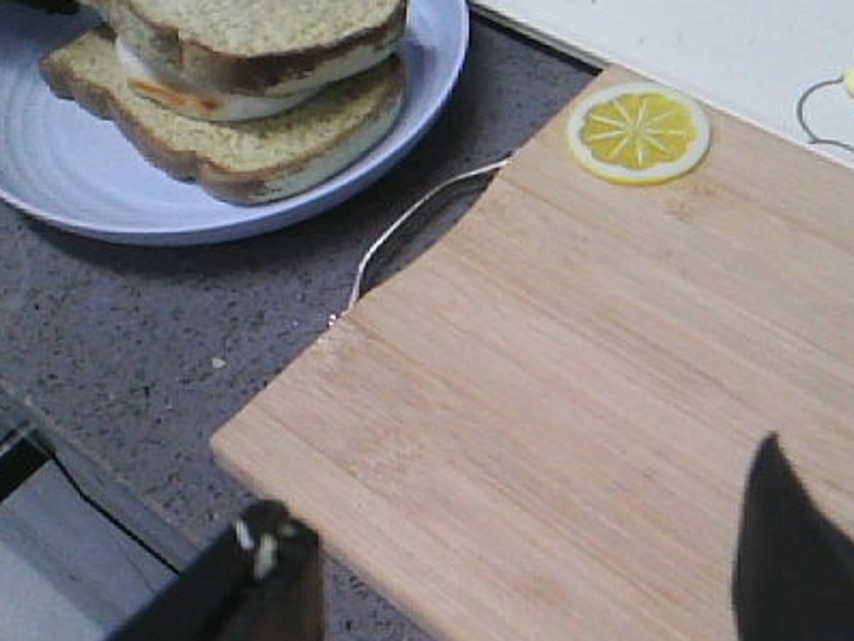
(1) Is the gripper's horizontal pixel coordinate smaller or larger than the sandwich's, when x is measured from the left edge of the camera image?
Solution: larger
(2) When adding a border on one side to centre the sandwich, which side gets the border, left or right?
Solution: left
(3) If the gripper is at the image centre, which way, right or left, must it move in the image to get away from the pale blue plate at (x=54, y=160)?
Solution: right
